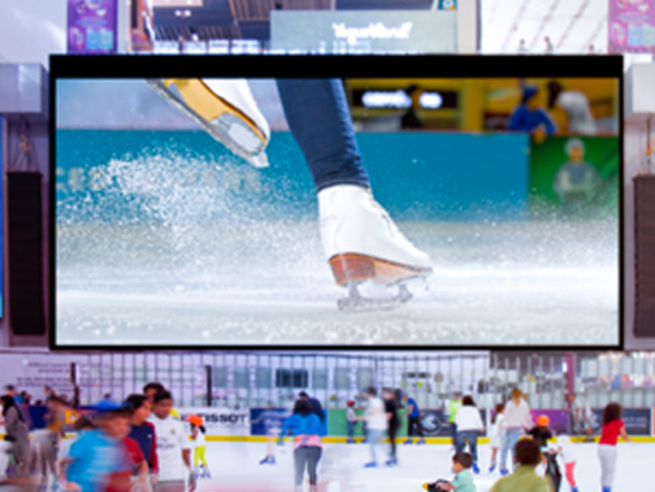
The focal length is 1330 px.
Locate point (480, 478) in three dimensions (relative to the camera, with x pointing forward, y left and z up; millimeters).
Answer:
(20058, -2298, -3490)

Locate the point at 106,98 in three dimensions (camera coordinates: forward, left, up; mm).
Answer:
(24976, 4165, 2782)

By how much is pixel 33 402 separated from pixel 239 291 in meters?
4.14

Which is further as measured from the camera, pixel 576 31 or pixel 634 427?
pixel 576 31

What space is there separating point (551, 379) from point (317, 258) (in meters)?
5.13

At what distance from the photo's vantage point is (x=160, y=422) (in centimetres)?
1162

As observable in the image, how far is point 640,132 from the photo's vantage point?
89.3 feet

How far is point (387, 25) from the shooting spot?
26.5 metres

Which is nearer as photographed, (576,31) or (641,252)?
(641,252)

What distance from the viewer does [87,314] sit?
2483 cm

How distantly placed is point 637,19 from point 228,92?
7745mm

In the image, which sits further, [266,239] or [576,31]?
[576,31]

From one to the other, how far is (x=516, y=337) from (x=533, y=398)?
1597 mm

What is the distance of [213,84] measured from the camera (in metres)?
24.7

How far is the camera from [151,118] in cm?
2471

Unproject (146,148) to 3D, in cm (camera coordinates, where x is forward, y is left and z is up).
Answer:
(2466, 336, 182)

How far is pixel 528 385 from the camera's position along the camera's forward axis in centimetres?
2537

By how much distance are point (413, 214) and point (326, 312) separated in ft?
7.85

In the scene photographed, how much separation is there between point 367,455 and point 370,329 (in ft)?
7.81

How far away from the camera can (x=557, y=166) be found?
80.7 ft

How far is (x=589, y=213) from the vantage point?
24658mm
